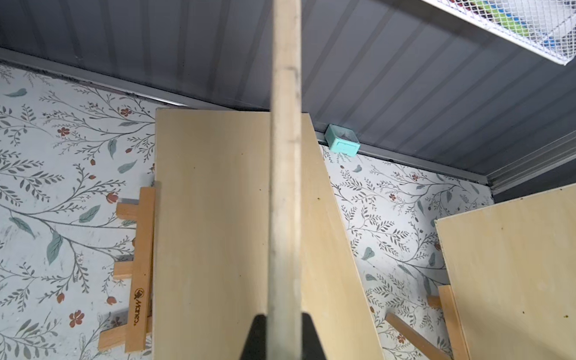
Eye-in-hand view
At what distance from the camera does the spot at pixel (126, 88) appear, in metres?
0.499 metres
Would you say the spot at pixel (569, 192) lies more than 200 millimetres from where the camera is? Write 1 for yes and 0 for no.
1
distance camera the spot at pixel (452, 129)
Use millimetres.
630 millimetres
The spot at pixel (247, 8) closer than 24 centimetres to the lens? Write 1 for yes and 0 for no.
0
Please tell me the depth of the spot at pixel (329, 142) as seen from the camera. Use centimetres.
59.9 centimetres
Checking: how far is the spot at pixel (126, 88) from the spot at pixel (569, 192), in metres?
0.719 metres
